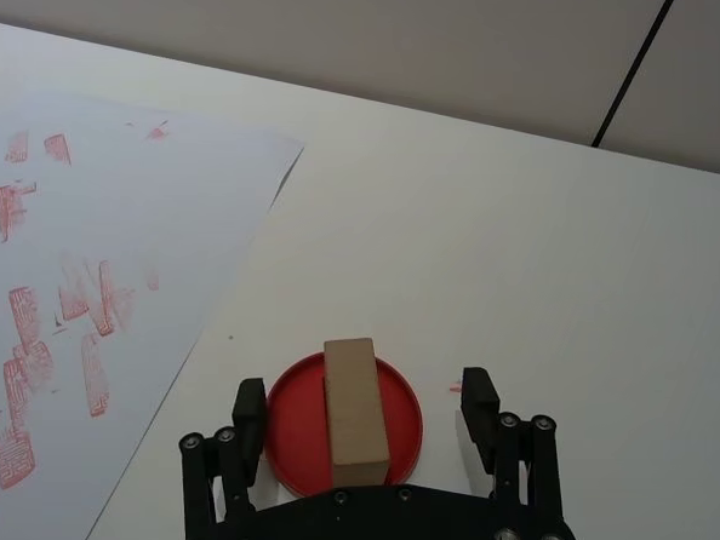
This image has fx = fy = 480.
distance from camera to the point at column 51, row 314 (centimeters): 23
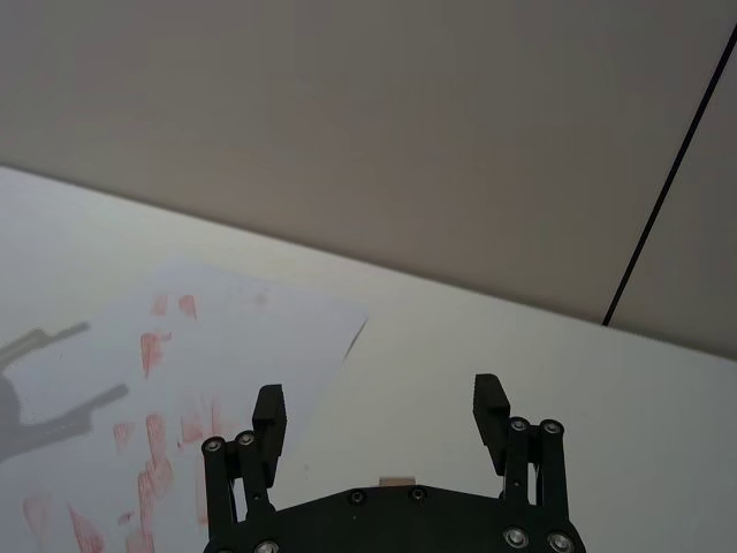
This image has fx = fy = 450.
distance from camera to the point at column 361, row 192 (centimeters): 44
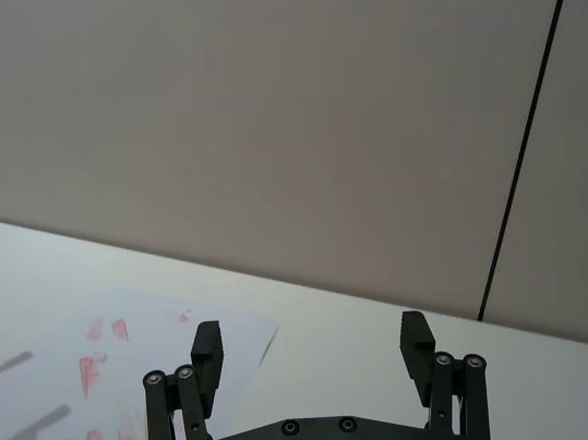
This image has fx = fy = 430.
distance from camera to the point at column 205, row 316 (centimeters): 43
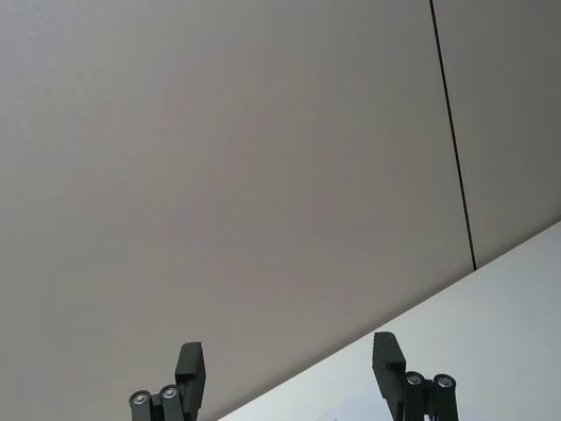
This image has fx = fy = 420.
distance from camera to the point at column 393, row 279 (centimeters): 52
